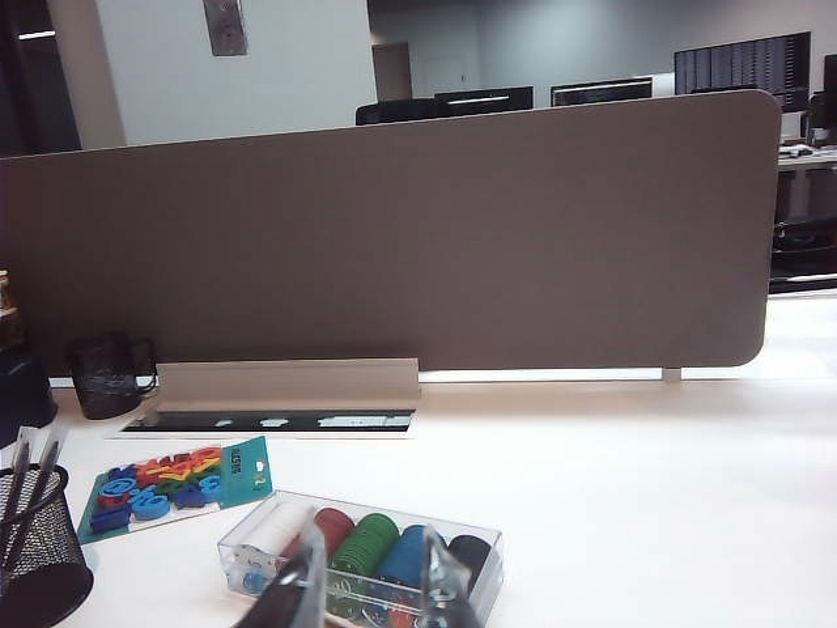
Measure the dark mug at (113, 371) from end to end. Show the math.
Actual size ≈ 10.8 cm
Edge pixels: (106, 334), (122, 412)
Apparent size = √((122 − 106)² + (412 − 334)²) = 80 px
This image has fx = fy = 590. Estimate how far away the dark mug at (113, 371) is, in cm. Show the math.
Distance = focal length × actual size / apparent size = 590 × 10.8 / 80 = 79.7 cm
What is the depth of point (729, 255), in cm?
69.4
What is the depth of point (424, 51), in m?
4.707
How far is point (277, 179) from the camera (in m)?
0.743
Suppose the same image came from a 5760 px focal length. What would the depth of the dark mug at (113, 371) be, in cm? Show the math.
Distance = focal length × actual size / apparent size = 5760 × 10.8 / 80 = 777.6 cm
